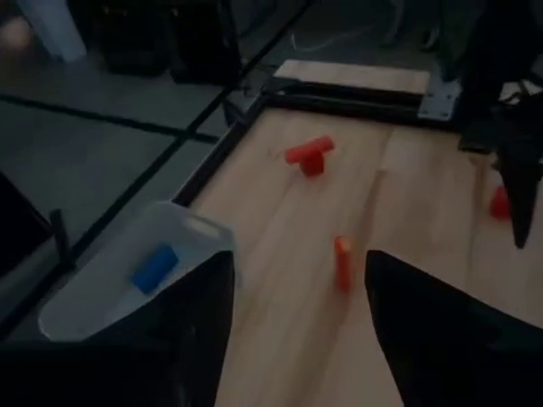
Can you tell me whether the surface at (523, 260) or the surface at (217, 98) is closer to the camera? Return JSON.
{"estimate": "surface at (523, 260)"}

Estimate the camera's range to the surface at (69, 164). (Unit: feet) Return JSON.
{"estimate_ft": 7.2}

Work out which of the surface at (468, 237) and the surface at (275, 66) is closer to the camera. Return JSON.
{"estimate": "surface at (468, 237)"}

